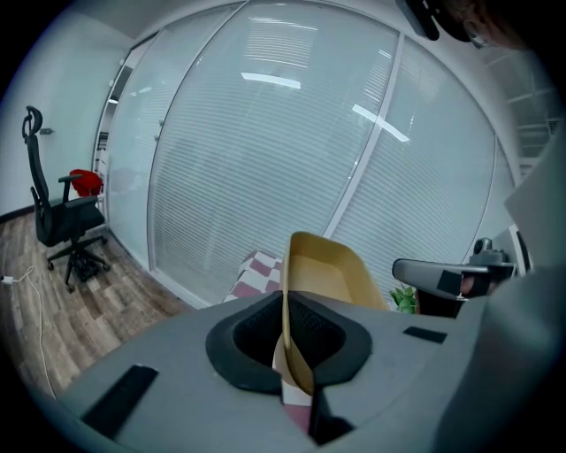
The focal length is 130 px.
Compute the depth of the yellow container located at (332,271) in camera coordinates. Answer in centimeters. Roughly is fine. 16 cm
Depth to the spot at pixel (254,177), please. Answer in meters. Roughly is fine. 0.55 m
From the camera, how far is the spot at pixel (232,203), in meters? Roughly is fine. 0.59 m
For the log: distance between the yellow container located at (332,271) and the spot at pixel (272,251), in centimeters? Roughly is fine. 48 cm
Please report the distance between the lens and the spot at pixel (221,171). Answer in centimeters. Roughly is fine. 55 cm
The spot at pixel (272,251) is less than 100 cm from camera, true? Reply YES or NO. YES
